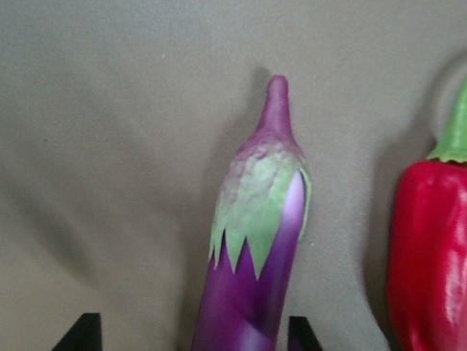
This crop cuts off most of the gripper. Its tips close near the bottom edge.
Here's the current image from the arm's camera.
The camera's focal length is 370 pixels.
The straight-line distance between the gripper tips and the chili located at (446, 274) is eleven centimetres.
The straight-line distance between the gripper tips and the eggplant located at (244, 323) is three centimetres.
